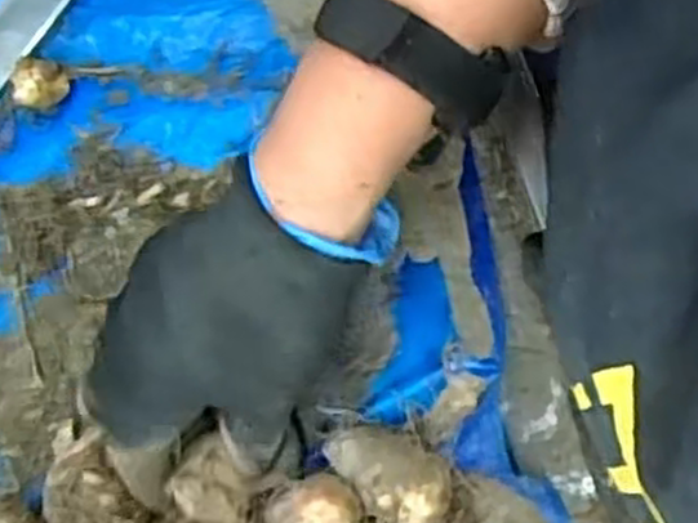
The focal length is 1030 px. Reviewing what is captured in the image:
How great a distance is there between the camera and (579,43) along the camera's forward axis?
0.804 ft

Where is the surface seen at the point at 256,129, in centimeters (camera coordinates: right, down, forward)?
(-4.2, -6.0, 47.0)

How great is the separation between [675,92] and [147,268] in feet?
0.753

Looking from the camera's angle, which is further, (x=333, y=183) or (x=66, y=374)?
(x=66, y=374)

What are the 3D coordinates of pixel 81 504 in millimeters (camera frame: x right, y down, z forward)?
(-101, 93, 405)

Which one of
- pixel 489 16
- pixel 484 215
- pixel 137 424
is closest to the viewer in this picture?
pixel 489 16

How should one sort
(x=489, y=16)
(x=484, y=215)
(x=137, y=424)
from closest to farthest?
(x=489, y=16), (x=137, y=424), (x=484, y=215)

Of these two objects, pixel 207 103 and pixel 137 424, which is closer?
pixel 137 424

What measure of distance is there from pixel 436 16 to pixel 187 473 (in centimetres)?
20.0

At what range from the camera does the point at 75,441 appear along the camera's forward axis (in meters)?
0.429

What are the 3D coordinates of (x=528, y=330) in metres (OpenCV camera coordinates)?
(0.078, 0.030, 0.444)

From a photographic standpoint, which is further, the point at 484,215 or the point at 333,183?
the point at 484,215

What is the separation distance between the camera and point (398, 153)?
34.3cm

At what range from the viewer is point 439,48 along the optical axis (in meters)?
0.334

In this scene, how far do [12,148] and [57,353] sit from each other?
100 millimetres

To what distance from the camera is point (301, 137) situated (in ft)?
1.140

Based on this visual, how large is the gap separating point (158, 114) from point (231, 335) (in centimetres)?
16.0

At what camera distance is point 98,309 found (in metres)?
0.457

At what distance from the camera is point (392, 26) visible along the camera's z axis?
1.071 feet

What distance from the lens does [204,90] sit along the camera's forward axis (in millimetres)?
476

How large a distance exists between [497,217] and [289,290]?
133 millimetres

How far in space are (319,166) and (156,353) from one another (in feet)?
0.278

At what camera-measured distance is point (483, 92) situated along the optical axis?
356mm
